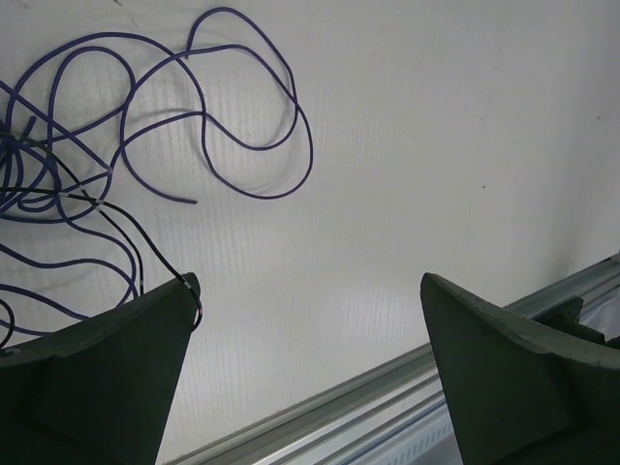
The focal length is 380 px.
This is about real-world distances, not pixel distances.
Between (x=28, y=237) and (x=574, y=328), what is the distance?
0.664m

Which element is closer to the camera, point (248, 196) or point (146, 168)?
point (146, 168)

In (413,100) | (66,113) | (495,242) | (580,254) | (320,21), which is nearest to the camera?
(66,113)

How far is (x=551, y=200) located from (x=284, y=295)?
1.250 ft

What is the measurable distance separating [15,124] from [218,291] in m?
0.132

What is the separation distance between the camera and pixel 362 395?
0.361 metres

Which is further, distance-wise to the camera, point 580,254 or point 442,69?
point 580,254

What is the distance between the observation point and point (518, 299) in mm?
489

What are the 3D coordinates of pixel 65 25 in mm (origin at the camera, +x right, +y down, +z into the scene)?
(-99, -93, 158)

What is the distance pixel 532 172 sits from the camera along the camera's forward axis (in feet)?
1.323

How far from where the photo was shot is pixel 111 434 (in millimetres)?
88

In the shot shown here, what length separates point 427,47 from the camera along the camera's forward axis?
10.55 inches

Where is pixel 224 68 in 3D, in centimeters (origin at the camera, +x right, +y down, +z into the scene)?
(-4.0, -9.4, 19.8)

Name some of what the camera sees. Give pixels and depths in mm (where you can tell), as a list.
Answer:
- metal rail [329,408]: 340 mm
- black strand [120,231]
- white table [436,145]: 306 mm

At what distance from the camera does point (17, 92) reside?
0.156m

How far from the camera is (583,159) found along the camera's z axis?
0.465 metres

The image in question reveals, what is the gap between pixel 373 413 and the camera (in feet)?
1.242

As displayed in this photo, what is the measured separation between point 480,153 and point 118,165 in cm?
30.4
